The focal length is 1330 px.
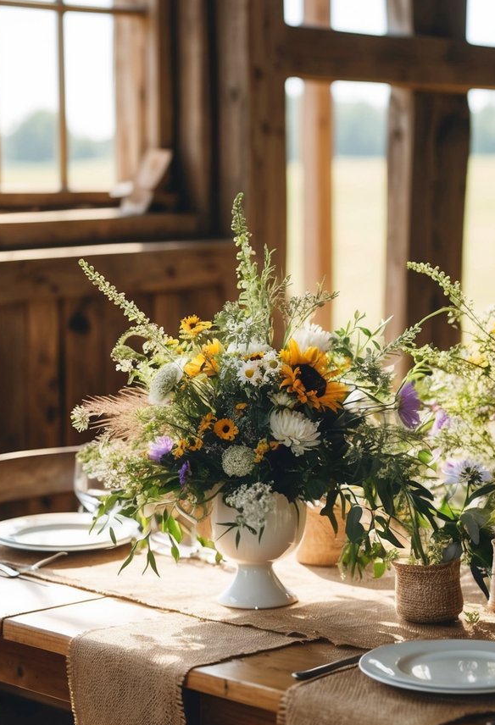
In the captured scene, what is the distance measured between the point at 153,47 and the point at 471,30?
1.22 metres

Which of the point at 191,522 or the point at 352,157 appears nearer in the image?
the point at 191,522

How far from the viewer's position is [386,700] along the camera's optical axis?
4.90ft

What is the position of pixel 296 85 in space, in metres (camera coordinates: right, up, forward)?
(0.16, 0.93, 4.47)

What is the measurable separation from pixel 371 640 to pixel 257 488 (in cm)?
25

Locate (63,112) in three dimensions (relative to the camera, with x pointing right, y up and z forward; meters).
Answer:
(-0.47, 0.64, 3.41)

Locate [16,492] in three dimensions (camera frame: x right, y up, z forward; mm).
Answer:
(-465, -262, 2693)

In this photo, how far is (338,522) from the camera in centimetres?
215

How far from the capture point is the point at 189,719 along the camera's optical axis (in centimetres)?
168

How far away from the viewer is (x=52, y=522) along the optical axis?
2.37 m

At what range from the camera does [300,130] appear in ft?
13.8

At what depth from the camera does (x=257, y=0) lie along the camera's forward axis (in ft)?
11.5

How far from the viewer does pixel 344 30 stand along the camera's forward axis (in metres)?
3.70

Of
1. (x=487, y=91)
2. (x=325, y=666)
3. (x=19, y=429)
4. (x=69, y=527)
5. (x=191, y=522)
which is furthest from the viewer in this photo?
(x=487, y=91)

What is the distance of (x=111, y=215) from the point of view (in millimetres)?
3498

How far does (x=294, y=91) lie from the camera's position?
444cm

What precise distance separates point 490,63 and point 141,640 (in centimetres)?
282

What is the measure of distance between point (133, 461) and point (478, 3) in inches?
113

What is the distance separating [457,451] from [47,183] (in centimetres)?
178

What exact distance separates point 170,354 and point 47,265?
1316 mm

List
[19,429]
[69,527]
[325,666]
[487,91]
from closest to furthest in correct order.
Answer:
[325,666] → [69,527] → [19,429] → [487,91]

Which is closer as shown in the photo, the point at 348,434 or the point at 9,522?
the point at 348,434

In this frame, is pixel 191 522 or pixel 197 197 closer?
pixel 191 522
